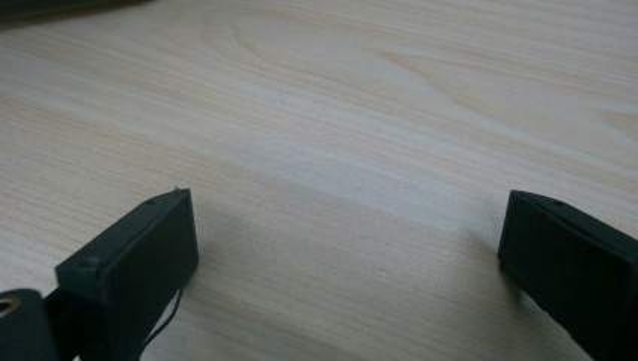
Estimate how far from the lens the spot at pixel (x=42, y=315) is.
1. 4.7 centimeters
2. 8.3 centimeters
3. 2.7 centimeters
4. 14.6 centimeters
1
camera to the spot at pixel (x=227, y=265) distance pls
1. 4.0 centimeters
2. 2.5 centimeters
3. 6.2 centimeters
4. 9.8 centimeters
4
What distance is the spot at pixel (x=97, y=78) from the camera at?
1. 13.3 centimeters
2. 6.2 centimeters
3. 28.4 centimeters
1
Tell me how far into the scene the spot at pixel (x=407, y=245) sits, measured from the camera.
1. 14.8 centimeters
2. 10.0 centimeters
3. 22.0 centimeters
2
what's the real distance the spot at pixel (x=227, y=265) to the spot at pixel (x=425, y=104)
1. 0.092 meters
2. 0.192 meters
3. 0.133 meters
1
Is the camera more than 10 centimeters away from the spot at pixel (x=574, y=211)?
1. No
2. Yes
1
